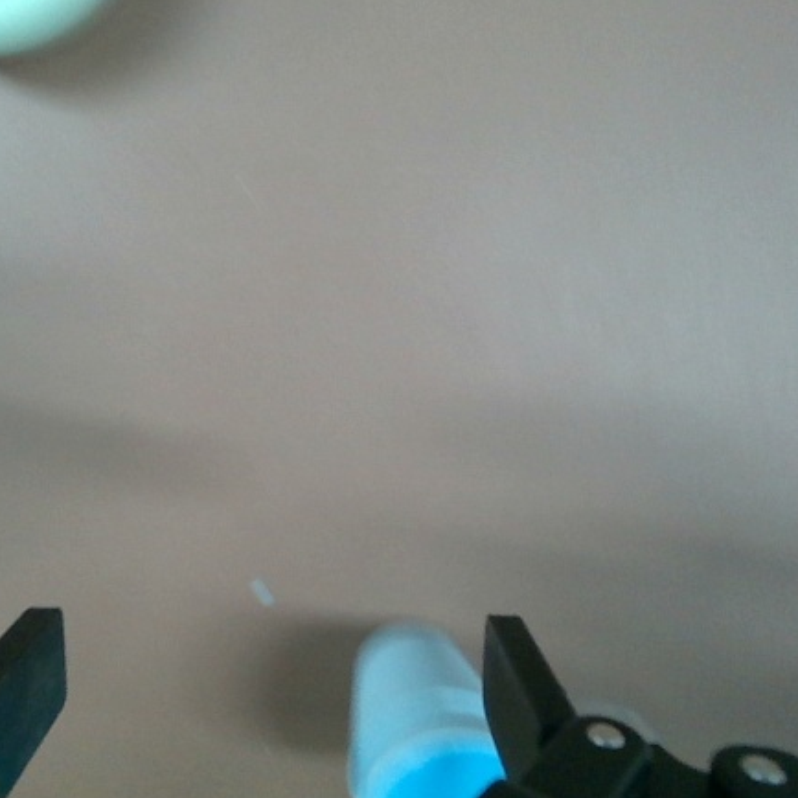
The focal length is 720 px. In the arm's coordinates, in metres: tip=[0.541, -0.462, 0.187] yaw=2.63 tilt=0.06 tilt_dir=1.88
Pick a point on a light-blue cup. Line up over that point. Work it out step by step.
Light-blue cup: at (421, 760)
Spot straight below the gripper: (283, 458)
Error right in the picture ≈ 0.049 m
Error up in the picture ≈ -0.085 m
Picture right, in the arm's axes = (cos(yaw), sin(yaw)) = (cos(2.63), sin(2.63)) = (-0.872, 0.490)
Picture up, in the arm's axes = (-sin(yaw), cos(yaw)) = (-0.490, -0.872)
Move = error right * picture right + error up * picture up = 0.049 * (-0.872, 0.490) + (-0.085) * (-0.490, -0.872) = (-0.001, 0.098) m
New position = tip + move = (0.541, -0.462) + (-0.001, 0.098) = (0.540, -0.364) m
Distance to move = sqrt((-0.001)^2 + 0.098^2) = 0.098 m
Lined up before the move (within 0.02 m)? 0.098 >= 0.02, so no
